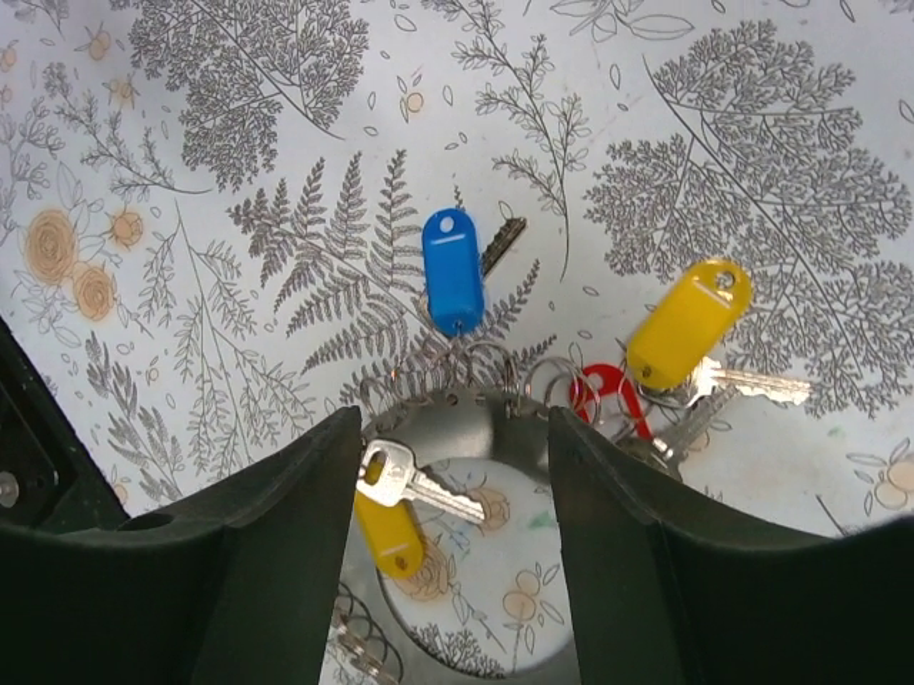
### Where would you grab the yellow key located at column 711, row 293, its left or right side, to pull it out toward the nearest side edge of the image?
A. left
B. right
B

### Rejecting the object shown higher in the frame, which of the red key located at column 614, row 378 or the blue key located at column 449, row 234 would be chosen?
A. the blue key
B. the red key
B

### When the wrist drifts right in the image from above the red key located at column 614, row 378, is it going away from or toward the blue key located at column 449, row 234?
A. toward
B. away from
B

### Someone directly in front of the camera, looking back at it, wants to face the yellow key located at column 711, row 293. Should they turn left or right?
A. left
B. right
A

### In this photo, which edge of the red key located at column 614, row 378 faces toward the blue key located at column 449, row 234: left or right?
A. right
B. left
B

